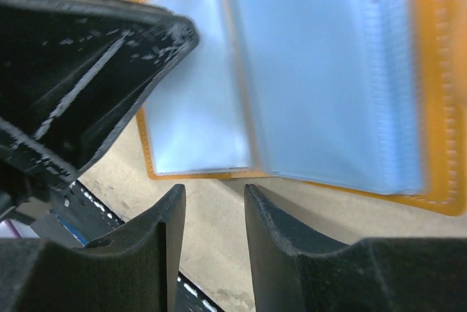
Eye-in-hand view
### Say whether the arm needs to shift left or right to align with the wallet at <308, 97>.
(a) left
(b) right
(b)

### Let me know the depth of the wallet at <308, 97>.
(a) 15 centimeters
(b) 11 centimeters
(b)

